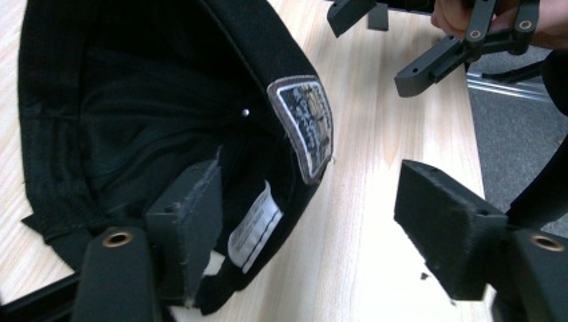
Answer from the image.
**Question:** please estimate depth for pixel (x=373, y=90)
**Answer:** Pixel (x=373, y=90) sits about 253mm away.

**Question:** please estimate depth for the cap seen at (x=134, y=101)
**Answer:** The cap seen at (x=134, y=101) sits about 210mm away.

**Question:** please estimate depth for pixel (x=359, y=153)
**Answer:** Pixel (x=359, y=153) sits about 218mm away.

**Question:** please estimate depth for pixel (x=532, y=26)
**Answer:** Pixel (x=532, y=26) sits about 154mm away.

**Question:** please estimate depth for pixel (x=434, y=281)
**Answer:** Pixel (x=434, y=281) sits about 171mm away.

